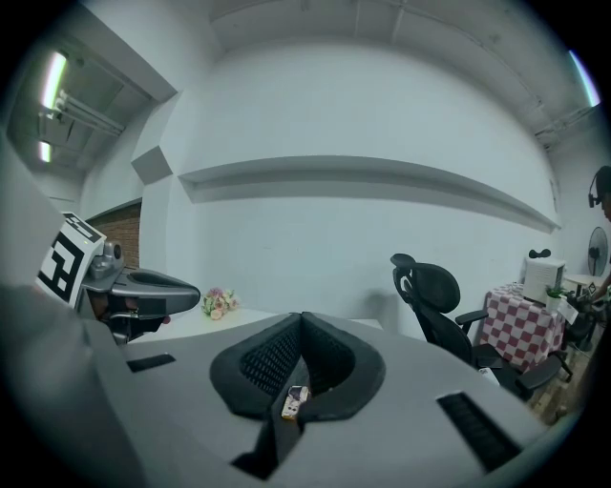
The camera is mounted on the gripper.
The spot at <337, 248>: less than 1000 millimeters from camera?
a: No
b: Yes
b

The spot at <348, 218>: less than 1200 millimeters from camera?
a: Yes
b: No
a

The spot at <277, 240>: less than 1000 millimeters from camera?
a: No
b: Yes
b

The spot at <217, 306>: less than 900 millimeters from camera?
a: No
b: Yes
b

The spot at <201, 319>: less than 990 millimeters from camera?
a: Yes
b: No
a

